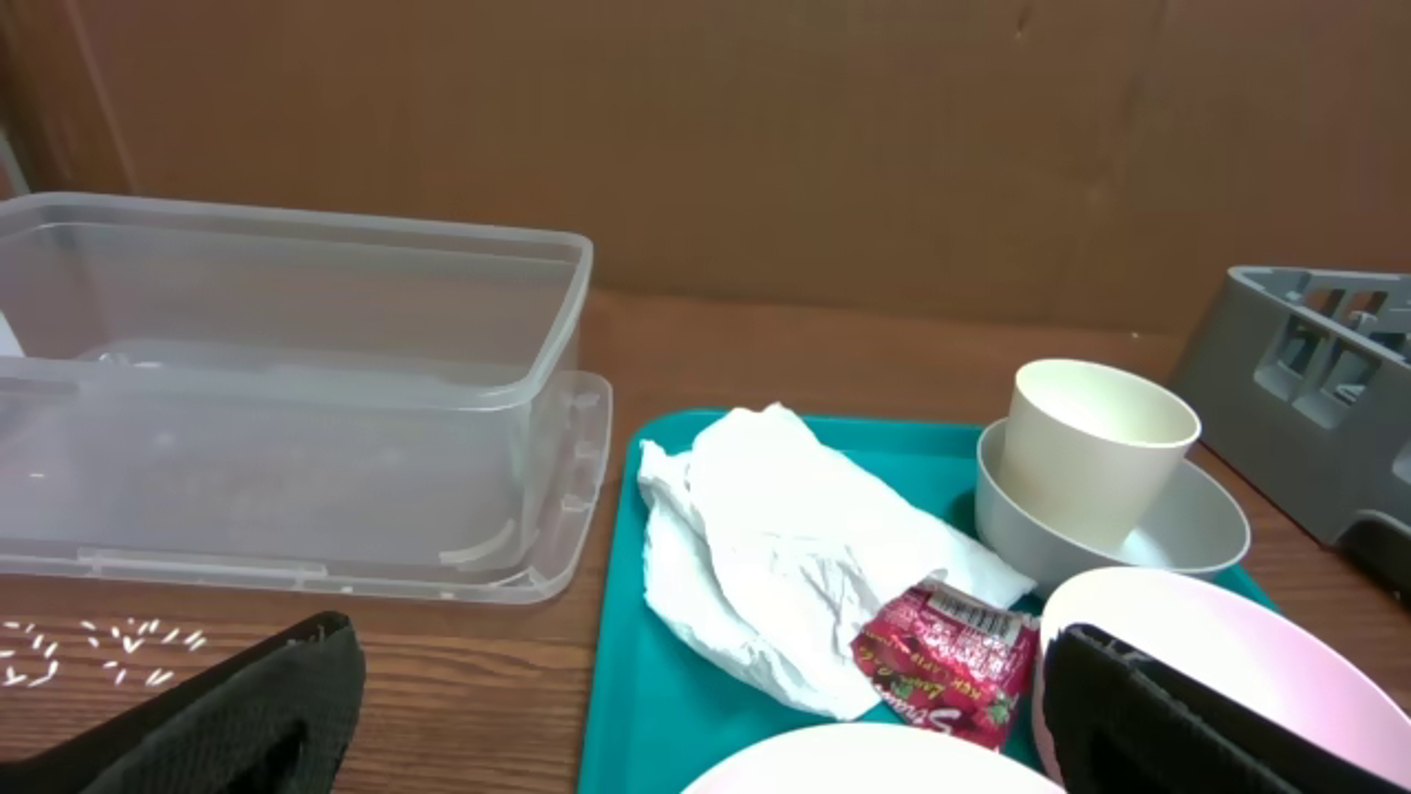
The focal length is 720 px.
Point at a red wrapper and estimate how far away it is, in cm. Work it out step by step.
Location: (942, 651)
Opposite edges: (863, 633), (1025, 688)
Apparent size = √((1025 − 863)² + (688 − 633)²) = 171 px
True size ≈ 6.0 cm
Distance from the camera = focal length × true size / apparent size = 720 × 6.0 / 171 = 25.3 cm
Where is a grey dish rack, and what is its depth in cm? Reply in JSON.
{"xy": [1290, 382], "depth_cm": 42.2}
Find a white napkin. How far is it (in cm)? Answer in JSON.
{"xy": [790, 543], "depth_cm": 30.9}
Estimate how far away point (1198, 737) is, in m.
0.07
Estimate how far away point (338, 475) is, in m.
0.28
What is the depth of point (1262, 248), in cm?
59.8
